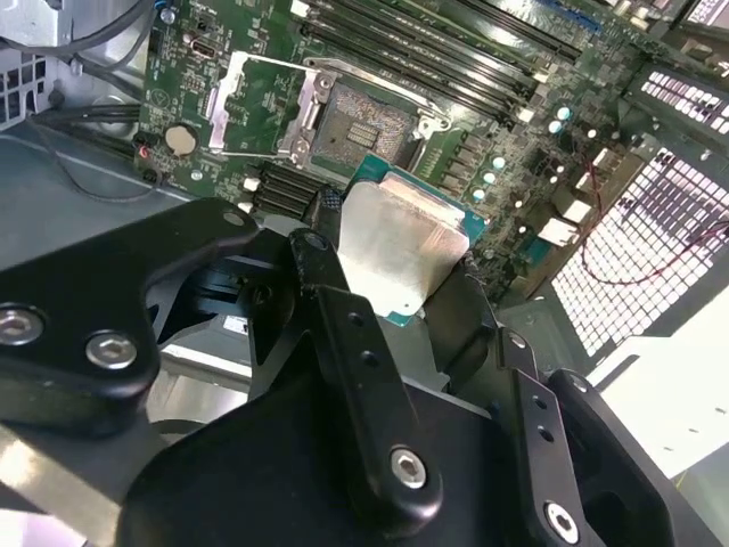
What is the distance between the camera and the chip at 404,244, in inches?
5.7in
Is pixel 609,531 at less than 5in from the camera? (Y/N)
Y
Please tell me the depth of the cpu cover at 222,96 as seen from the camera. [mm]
248mm
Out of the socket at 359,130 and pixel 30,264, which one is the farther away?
The socket at 359,130
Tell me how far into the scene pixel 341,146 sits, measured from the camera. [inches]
12.1in
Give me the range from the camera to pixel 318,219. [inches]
5.2in
